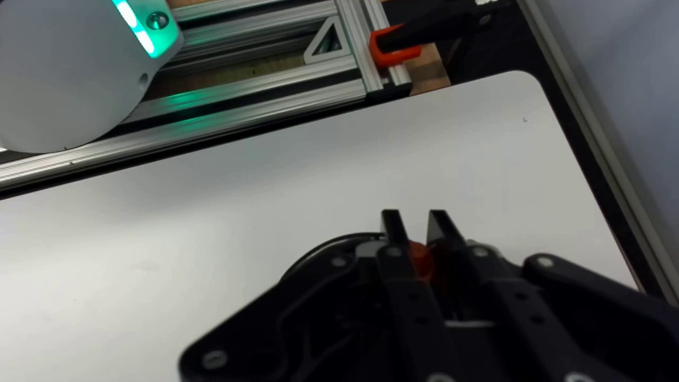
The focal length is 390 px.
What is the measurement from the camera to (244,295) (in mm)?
258

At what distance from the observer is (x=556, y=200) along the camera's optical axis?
11.17 inches

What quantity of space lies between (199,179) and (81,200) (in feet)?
0.263

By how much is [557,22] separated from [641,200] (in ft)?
1.774

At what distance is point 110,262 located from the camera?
0.259 meters

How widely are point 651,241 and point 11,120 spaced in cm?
125.1

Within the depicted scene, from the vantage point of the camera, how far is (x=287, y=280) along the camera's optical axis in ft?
0.364

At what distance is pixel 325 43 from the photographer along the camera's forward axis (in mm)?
319

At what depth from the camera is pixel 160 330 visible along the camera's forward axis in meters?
0.250

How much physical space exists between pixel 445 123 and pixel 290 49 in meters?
0.147

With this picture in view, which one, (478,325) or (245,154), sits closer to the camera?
(478,325)

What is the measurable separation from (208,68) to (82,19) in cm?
11.7

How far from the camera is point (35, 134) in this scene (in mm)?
252

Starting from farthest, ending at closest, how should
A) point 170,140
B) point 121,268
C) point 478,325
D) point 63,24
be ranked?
point 170,140 > point 121,268 > point 63,24 > point 478,325

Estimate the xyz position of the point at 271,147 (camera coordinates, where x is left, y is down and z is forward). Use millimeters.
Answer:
(52, -33, 285)

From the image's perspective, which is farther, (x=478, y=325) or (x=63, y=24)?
(x=63, y=24)

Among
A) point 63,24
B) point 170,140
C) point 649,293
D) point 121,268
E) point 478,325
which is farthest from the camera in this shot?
point 649,293

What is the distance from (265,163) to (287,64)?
4.11 inches

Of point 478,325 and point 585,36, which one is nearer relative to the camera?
point 478,325

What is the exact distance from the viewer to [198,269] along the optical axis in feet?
0.854

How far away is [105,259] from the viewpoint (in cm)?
25.9

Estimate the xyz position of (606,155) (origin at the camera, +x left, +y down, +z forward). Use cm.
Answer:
(-71.6, -10.2, 105.6)

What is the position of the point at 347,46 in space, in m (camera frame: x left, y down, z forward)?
(-0.004, -0.115, 0.307)
